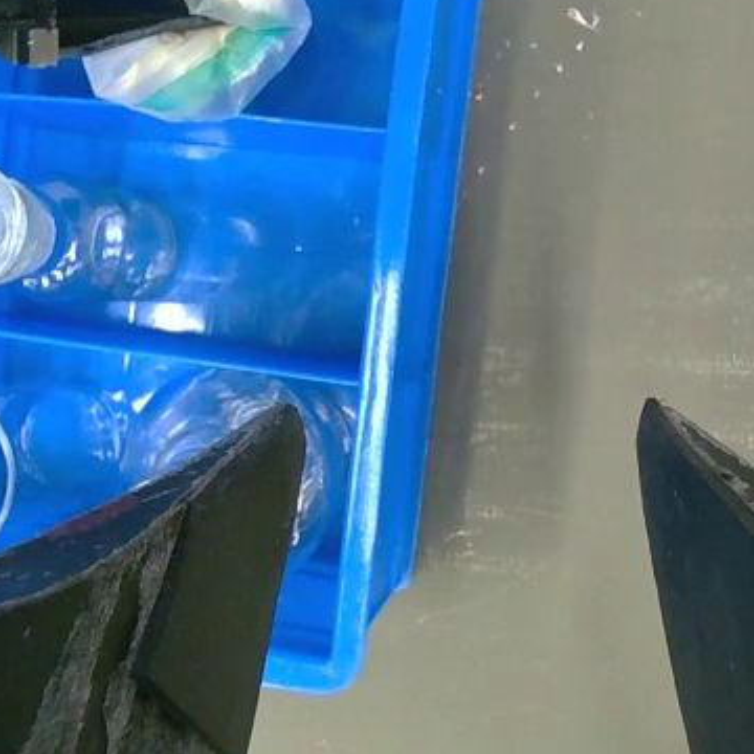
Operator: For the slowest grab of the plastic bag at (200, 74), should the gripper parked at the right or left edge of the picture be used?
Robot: Right
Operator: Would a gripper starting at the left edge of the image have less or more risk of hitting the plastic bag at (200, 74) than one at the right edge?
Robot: More
